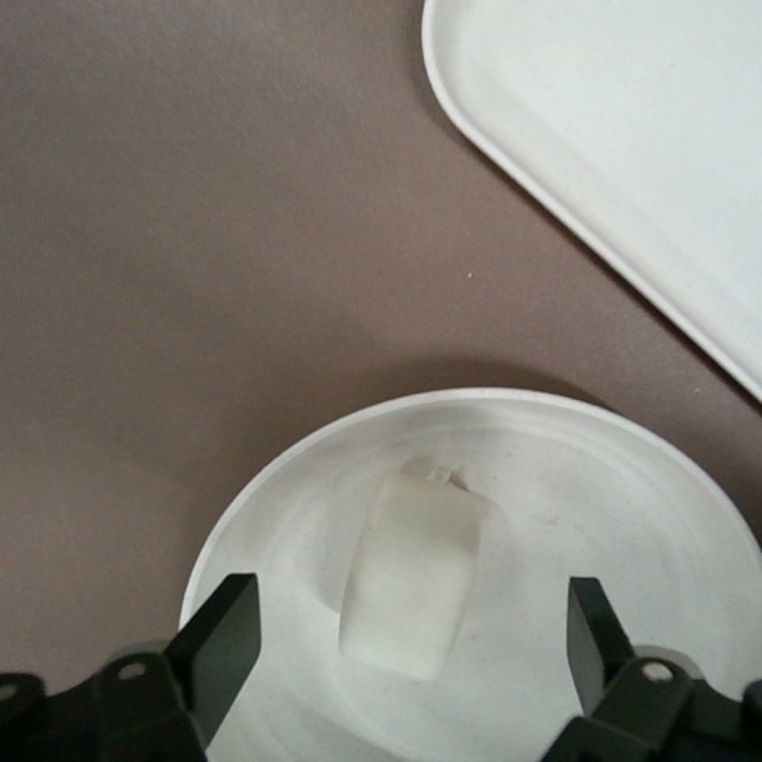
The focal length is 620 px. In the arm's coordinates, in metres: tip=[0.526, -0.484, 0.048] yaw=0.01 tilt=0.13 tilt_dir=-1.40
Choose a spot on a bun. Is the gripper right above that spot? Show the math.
Bun: at (415, 578)
Going straight down, the gripper lands at: (413, 610)
Error right in the image ≈ 0.001 m
Error up in the image ≈ 0.008 m
Image right, in the arm's axes = (cos(yaw), sin(yaw)) = (cos(0.01), sin(0.01)) = (1.000, 0.010)
Image up, in the arm's axes = (-sin(yaw), cos(yaw)) = (-0.010, 1.000)
Move = error right * image right + error up * image up = 0.001 * (1.000, 0.010) + 0.008 * (-0.010, 1.000) = (0.001, 0.008) m
Target = tip + move = (0.526, -0.484) + (0.001, 0.008) = (0.527, -0.476) m
Distance to move = sqrt(0.001^2 + 0.008^2) = 0.008 m
Lined up (within 0.02 m)? 0.008 < 0.02, so yes
